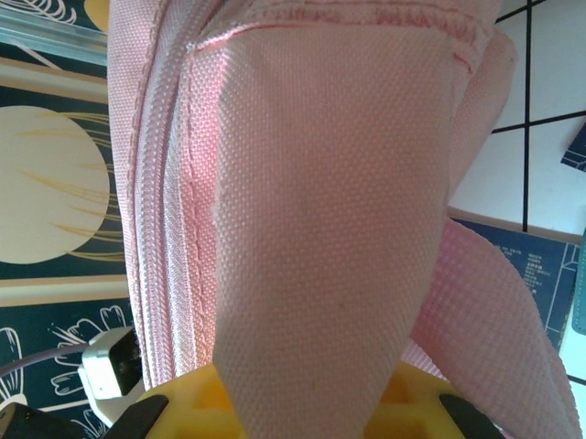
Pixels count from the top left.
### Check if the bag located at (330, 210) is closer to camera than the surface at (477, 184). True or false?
true

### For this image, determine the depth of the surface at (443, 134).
6 cm

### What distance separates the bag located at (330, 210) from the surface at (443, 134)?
2 cm

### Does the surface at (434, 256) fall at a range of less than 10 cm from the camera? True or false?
true

